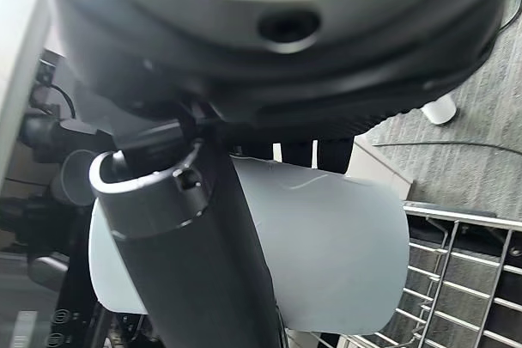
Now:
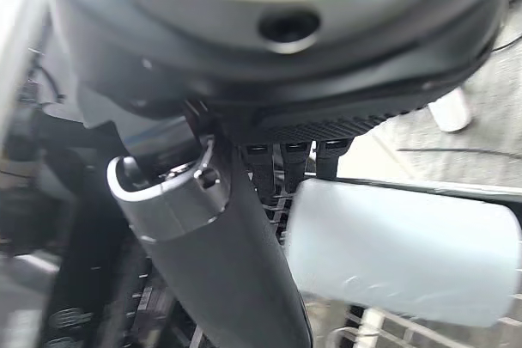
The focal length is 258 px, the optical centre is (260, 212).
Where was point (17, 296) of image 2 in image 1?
[36, 292]
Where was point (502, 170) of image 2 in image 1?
[486, 162]
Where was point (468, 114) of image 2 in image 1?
[456, 106]
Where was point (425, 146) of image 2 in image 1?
[414, 140]
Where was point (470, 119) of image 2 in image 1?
[457, 110]
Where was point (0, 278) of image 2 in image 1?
[22, 279]
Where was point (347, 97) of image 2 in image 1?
on the gripper
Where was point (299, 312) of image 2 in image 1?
on the gripper
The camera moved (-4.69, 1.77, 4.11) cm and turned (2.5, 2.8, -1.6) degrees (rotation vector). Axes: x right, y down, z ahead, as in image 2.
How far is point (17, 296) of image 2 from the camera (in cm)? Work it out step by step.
In image 1: (36, 292)
Lens distortion: small
With the camera's turn undone = (36, 292) rotated by (-2.5, -2.8, 1.6) degrees = (7, 302)
Disparity in x = 7 − 17 = -10 px
Pixels from centre = 7 − 260 = -253 px
Depth = (focal length × move right − pixels from centre × move ahead) ÷ disparity = (258 × (-4.69) − (-253) × 4.11) ÷ (-10) = (-1210.02 − (-1039.83)) ÷ (-10) = -170.19 ÷ (-10) = 17.0 cm
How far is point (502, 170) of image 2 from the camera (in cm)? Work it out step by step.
In image 1: (486, 162)
Lens distortion: small
With the camera's turn undone = (486, 162) rotated by (-2.5, -2.8, 1.6) degrees = (464, 181)
Disparity in x = 464 − 502 = -38 px
Pixels from centre = 464 − 260 = 204 px
Depth = (focal length × move right − pixels from centre × move ahead) ÷ disparity = (258 × (-4.69) − 204 × 4.11) ÷ (-38) = (-1210.02 − 838.44) ÷ (-38) = -2048.46 ÷ (-38) = 53.9 cm
